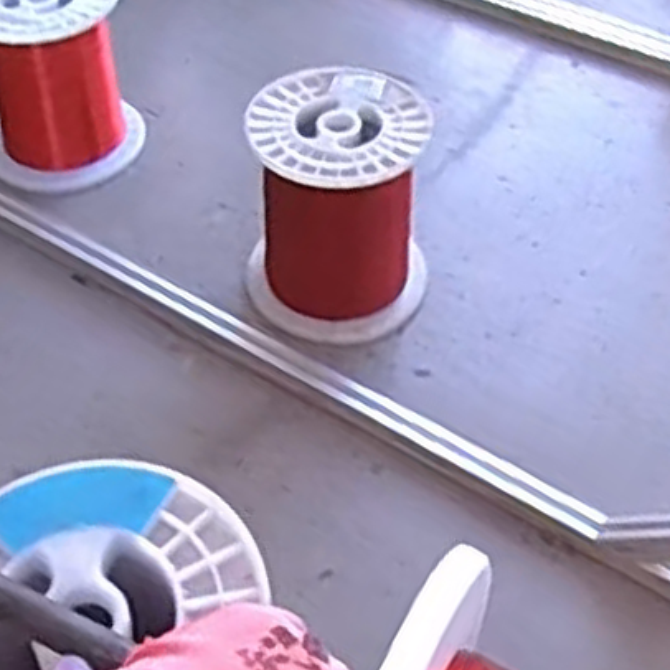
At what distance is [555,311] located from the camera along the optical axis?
4.065ft

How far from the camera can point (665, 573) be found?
3.203 feet

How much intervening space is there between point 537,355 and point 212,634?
0.794m

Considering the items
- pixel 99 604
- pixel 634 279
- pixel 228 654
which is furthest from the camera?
pixel 634 279

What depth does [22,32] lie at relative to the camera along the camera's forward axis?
48.10 inches

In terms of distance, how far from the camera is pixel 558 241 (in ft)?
4.315

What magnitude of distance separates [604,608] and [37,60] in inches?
34.23

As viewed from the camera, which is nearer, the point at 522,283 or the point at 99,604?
the point at 99,604

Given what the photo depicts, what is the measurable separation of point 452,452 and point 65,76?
65.2 centimetres

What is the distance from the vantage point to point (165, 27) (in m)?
1.703

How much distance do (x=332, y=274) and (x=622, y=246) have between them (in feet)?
1.241

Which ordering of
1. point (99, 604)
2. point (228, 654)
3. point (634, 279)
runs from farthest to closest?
point (634, 279) > point (99, 604) > point (228, 654)

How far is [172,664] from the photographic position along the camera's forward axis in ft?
1.464

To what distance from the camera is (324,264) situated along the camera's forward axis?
1180mm

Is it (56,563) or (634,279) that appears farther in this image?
(634,279)

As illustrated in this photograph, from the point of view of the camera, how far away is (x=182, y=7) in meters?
1.726

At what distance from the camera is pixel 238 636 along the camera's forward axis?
46.0 centimetres

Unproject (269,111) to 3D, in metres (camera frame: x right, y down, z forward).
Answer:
(-0.070, -0.240, 1.119)

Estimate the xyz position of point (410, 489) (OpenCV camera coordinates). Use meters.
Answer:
(0.074, 0.148, 1.074)

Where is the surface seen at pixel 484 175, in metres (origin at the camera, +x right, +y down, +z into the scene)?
(0.198, -0.212, 1.393)

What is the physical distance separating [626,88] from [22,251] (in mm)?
875

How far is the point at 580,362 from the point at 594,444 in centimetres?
11.3

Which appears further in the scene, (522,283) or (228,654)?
(522,283)
